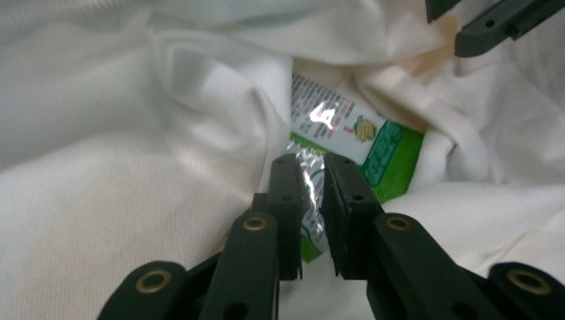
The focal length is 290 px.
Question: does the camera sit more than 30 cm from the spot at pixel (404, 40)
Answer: nope

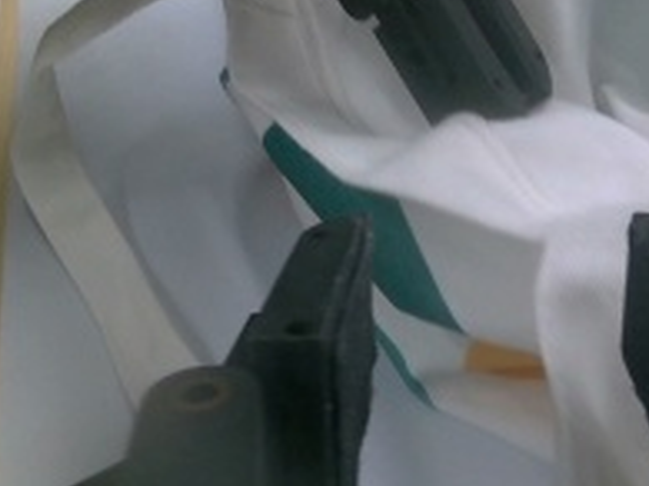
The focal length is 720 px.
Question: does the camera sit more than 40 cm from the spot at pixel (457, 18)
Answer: nope

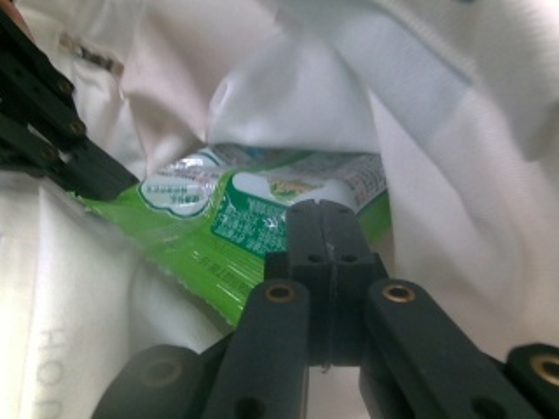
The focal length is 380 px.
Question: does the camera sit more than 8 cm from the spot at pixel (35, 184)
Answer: yep

